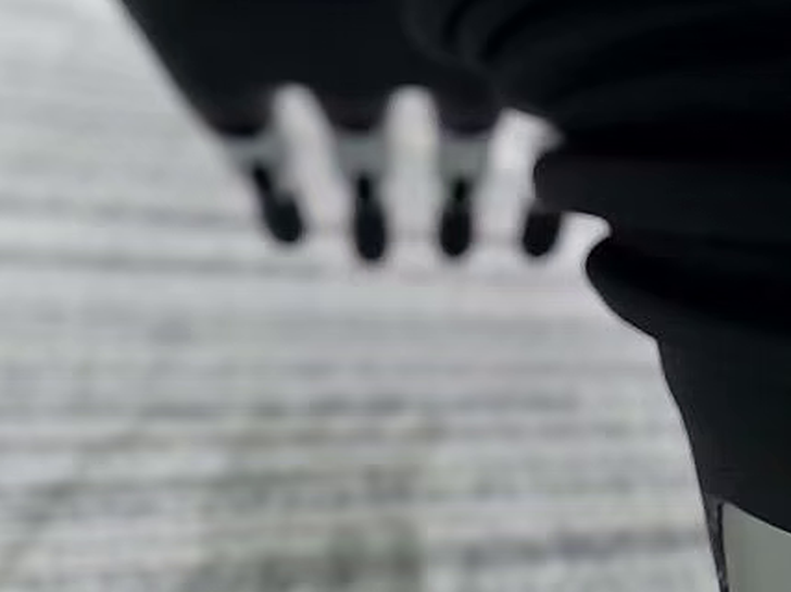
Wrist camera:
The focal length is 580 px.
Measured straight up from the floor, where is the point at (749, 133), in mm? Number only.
214
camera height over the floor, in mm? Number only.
242
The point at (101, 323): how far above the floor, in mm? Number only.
0
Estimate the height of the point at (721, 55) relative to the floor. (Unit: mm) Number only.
219
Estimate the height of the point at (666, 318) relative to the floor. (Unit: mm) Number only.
190
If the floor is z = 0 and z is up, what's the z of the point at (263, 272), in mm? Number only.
0
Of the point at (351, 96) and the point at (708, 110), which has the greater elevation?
point at (708, 110)
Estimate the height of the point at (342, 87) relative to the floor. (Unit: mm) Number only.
183
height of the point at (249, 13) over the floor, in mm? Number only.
195
